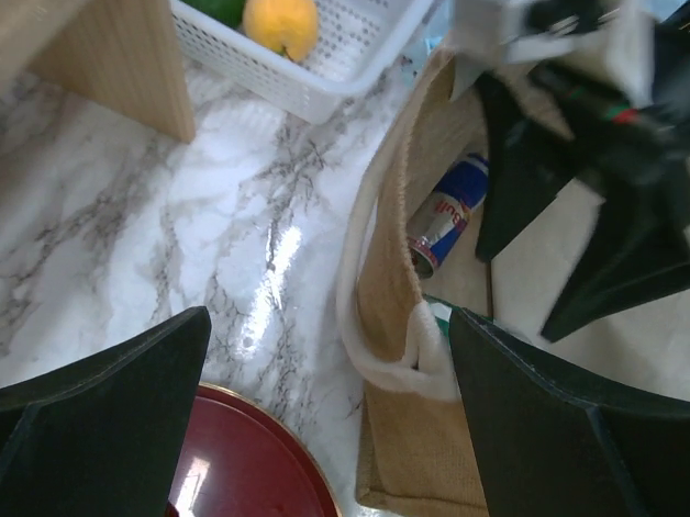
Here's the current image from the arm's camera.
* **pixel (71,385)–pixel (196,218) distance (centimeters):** 34.5
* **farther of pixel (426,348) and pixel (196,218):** pixel (196,218)
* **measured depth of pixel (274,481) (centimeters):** 34.1
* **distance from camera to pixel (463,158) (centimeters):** 43.1
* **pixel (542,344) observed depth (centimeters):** 39.7
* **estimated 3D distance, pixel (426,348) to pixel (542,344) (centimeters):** 29.0
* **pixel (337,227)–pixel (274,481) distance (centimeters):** 23.6
